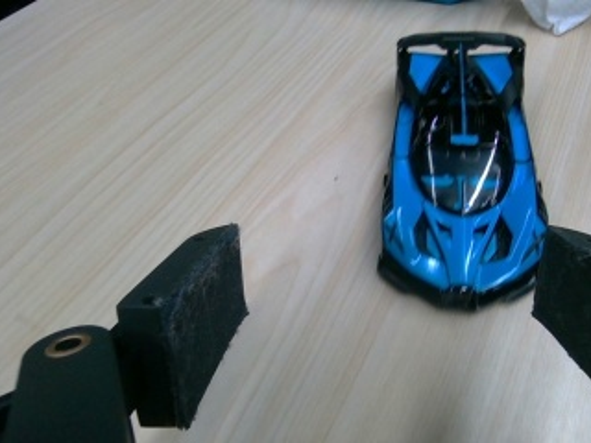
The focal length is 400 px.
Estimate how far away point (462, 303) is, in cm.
15.8
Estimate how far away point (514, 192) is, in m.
0.168
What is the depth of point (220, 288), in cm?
8.5
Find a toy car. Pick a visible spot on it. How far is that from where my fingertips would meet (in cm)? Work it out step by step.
Where the fingertips would meet: at (391, 244), depth ≈ 11.2 cm
Toy car: at (464, 216), depth ≈ 16.5 cm
Ahead = object depth - fingertip depth = 16.5 - 11.2 = 5.3 cm
Right of the fingertips ≈ 3.5 cm
Down from the fingertips ≈ -0.8 cm
Total distance = √(ahead² + right² + down²) = √(5.3² + 3.5² + (-0.8)²) = 6.4 cm
